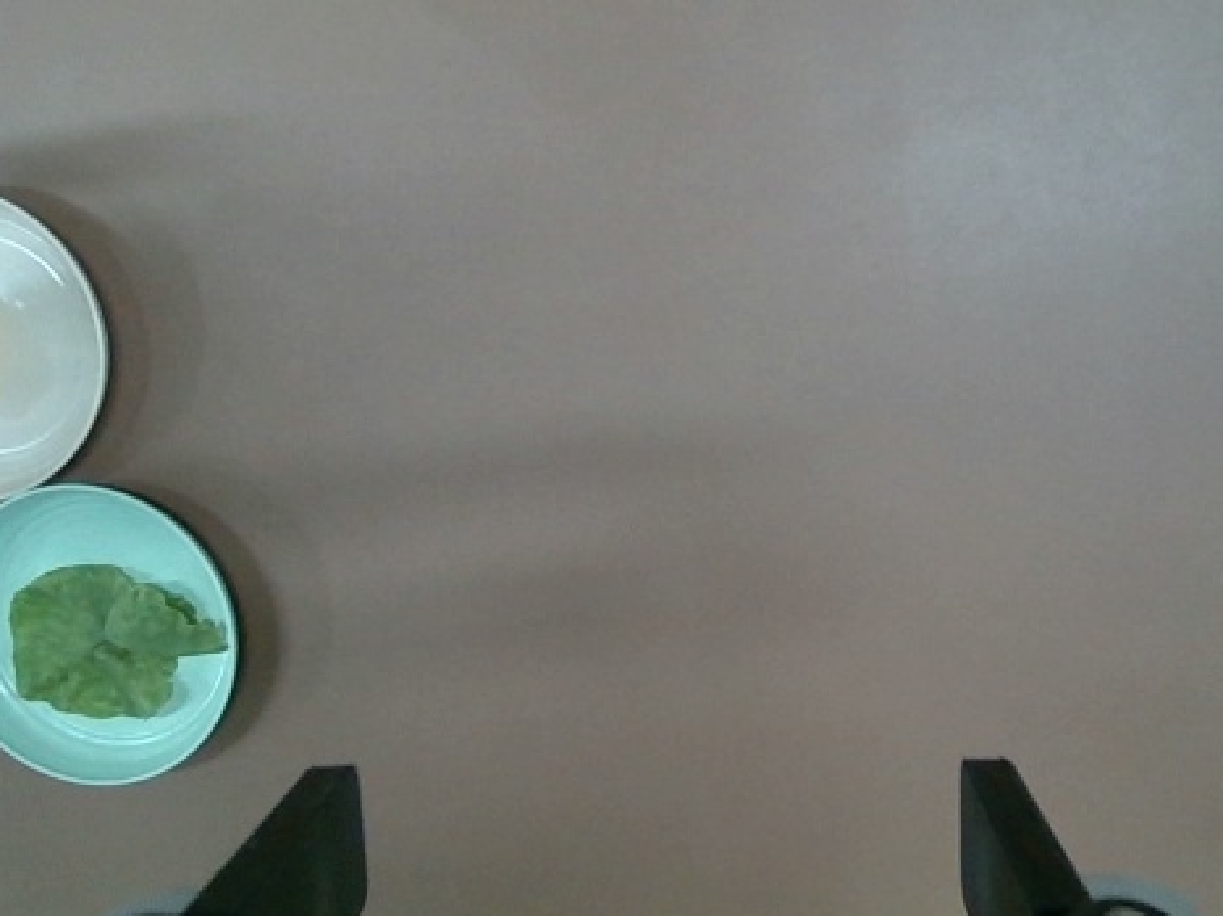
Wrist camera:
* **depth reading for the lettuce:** 638 millimeters
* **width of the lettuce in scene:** 97 millimeters
